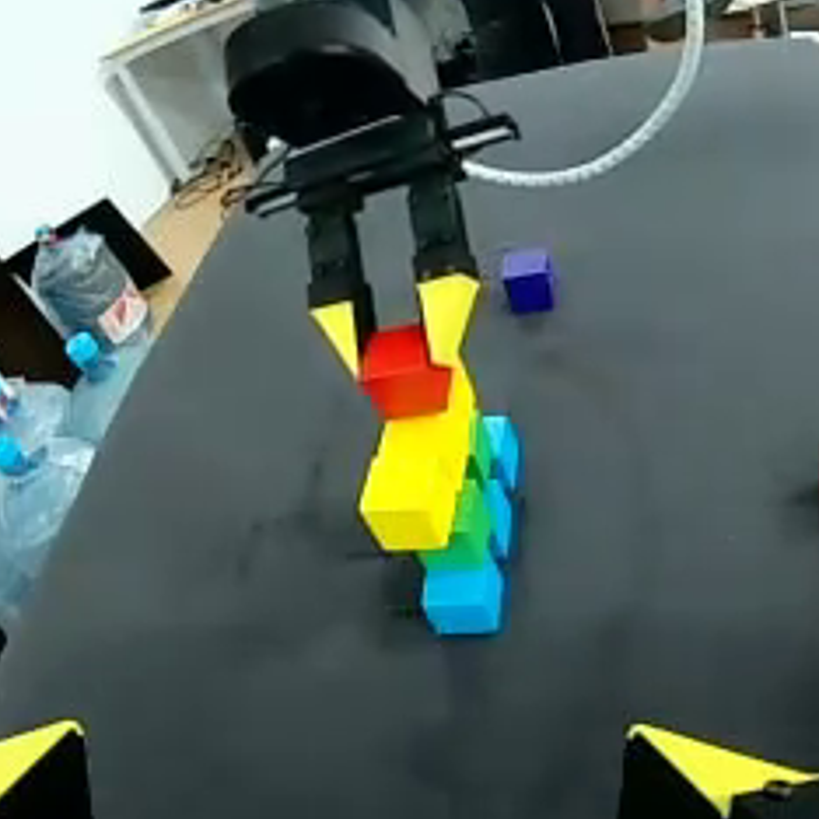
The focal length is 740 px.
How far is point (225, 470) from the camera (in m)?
0.500
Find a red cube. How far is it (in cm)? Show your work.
Location: (404, 383)
Endpoints: (375, 333), (430, 414)
Apparent size = √((430 − 375)² + (414 − 333)²) = 98 px
Actual size ≈ 4.4 cm
Distance = focal length × actual size ÷ apparent size = 740 × 4.4 ÷ 98 = 33.2 cm
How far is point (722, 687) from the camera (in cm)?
28.0
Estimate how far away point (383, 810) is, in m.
0.307
